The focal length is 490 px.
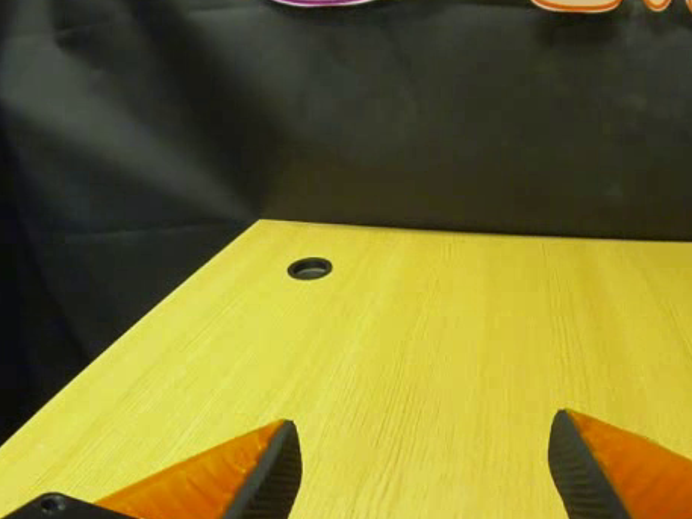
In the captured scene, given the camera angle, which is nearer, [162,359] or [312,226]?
[162,359]

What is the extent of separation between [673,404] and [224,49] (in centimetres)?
67.2

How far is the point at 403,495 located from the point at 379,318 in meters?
0.23

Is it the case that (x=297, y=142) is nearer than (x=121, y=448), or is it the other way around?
(x=121, y=448)

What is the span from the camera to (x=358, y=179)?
2.101 ft

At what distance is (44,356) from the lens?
85.4 cm

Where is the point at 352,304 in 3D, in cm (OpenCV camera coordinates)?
(0.6, 5.5, 51.2)

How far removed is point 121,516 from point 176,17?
0.66 meters

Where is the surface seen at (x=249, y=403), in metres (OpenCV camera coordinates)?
(-0.083, 0.136, 0.383)

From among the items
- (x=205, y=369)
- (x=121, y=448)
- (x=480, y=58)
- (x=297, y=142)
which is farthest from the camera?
(x=297, y=142)

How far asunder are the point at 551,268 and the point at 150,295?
647 millimetres

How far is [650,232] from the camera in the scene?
1.889ft

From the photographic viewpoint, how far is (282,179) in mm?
662

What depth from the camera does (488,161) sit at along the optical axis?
589mm

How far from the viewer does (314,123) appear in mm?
608

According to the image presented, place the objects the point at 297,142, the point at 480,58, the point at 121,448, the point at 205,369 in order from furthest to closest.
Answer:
the point at 297,142, the point at 480,58, the point at 205,369, the point at 121,448

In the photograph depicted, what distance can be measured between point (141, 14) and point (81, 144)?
0.25m

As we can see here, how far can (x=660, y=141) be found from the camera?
1.653 ft

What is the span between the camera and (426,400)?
37.0 cm

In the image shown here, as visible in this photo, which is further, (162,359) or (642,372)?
(162,359)

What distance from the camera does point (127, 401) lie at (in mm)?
381

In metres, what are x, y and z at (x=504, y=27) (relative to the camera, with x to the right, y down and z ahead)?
(0.182, -0.313, 0.491)

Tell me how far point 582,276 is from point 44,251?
2.922ft
